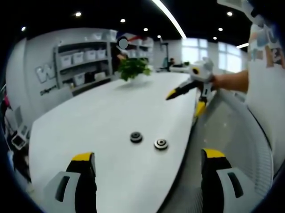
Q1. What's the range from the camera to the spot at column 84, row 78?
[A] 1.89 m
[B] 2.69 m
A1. A

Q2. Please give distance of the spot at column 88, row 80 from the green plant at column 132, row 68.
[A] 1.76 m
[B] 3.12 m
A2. A

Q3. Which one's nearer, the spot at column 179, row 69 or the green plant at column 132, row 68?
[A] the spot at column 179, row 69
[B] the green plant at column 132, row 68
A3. B

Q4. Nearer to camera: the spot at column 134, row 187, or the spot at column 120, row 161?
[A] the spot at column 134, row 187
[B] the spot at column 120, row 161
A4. A

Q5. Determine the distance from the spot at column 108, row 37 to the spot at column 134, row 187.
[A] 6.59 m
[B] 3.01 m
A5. B

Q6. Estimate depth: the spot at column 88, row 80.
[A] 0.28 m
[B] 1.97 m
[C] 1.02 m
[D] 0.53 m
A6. B

